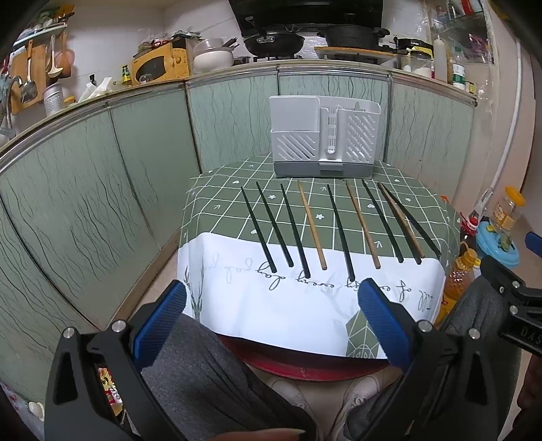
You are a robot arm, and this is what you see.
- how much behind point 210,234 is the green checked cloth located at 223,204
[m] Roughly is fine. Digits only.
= 0.07
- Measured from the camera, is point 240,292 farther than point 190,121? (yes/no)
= no
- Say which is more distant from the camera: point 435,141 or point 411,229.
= point 435,141
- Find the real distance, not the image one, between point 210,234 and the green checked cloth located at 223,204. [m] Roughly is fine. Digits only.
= 0.09
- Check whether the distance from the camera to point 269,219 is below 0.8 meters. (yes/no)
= yes
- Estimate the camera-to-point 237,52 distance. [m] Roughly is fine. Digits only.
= 1.00
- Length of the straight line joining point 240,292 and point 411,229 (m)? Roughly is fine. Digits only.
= 0.30
